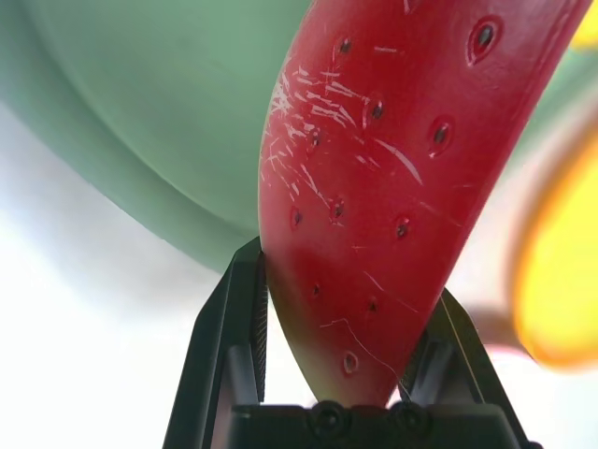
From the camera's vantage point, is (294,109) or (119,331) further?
(119,331)

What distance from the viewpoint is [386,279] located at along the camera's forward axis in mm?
82

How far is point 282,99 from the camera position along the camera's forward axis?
0.312ft

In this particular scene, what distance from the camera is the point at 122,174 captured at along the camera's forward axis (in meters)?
0.132

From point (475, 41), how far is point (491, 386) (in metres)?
0.067

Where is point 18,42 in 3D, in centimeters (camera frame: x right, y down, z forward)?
(-8.2, -5.4, 10.8)

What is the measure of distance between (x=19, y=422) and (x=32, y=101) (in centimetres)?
13.6

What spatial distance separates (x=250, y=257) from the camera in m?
0.106

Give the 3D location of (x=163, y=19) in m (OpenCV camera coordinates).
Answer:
(-0.040, -0.063, 0.113)

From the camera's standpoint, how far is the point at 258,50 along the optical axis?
124mm

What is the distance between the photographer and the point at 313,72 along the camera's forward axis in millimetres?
85

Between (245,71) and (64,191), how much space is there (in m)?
0.076

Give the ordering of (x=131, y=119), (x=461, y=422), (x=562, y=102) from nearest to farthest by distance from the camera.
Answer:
(x=461, y=422), (x=131, y=119), (x=562, y=102)

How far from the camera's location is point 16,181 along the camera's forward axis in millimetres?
123

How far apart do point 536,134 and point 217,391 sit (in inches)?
7.04

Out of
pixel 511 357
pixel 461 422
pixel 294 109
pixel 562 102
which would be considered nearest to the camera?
pixel 461 422

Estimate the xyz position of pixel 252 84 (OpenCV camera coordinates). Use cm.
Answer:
(-1.4, -4.9, 12.8)

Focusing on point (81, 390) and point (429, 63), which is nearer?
point (429, 63)

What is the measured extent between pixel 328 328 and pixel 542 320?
0.610ft

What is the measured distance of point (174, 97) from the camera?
0.123 m

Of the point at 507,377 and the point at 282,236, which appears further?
the point at 507,377

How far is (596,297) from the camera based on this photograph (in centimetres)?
22.6

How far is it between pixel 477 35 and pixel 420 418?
0.211 feet
